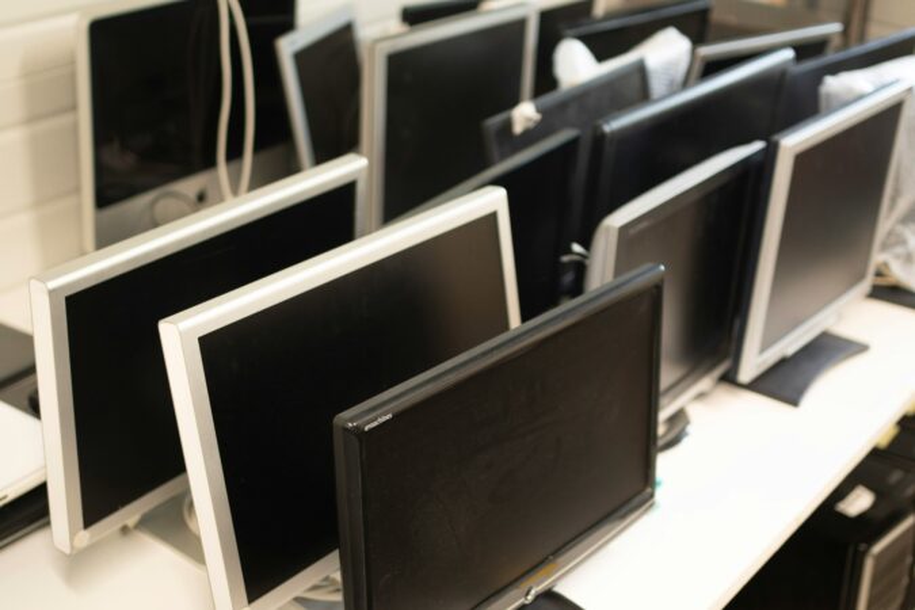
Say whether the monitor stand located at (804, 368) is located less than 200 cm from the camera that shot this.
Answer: No.
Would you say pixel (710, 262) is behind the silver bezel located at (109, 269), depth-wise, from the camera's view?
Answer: Yes.
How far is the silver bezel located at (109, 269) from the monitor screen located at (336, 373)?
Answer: The distance is about 277 mm.
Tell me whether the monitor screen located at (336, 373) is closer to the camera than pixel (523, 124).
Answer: Yes.
